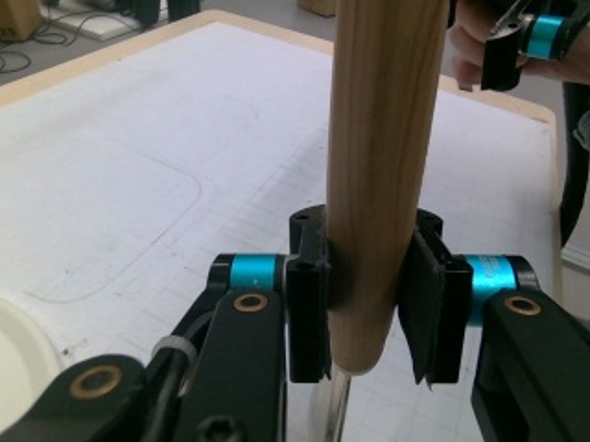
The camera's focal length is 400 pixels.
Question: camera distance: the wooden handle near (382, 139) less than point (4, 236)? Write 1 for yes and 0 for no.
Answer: 1

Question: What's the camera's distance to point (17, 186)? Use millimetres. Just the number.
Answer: 318

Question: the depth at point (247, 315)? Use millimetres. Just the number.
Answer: 68

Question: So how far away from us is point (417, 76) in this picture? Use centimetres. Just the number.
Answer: 6.8

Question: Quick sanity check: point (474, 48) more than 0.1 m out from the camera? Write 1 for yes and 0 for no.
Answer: 1

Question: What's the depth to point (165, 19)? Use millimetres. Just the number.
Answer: 2322

